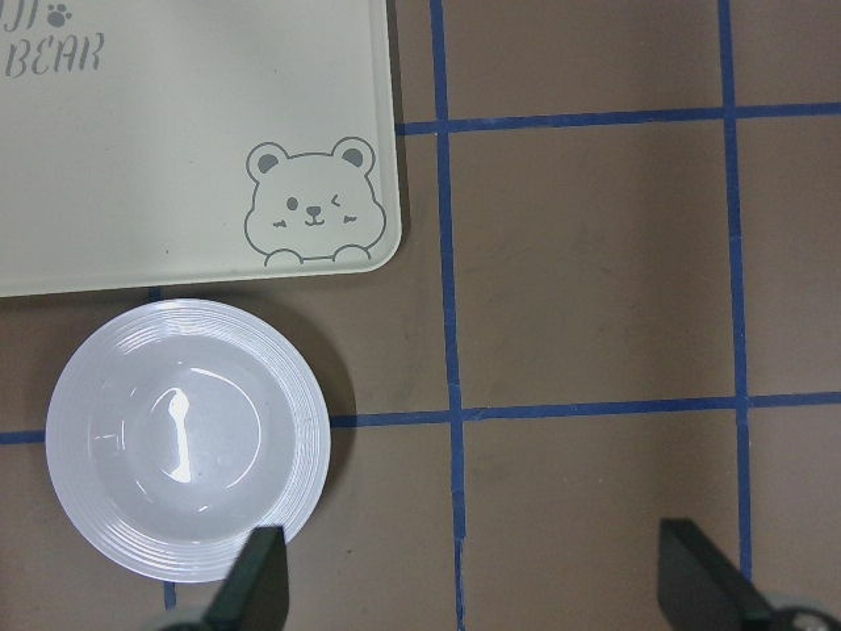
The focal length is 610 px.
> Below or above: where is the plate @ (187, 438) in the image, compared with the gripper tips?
above
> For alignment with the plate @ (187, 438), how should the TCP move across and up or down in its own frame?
left: 20.8 cm and down: 7.5 cm
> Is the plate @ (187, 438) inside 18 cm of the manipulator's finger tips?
no
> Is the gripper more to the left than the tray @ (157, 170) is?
no
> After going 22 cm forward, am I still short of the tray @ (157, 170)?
yes
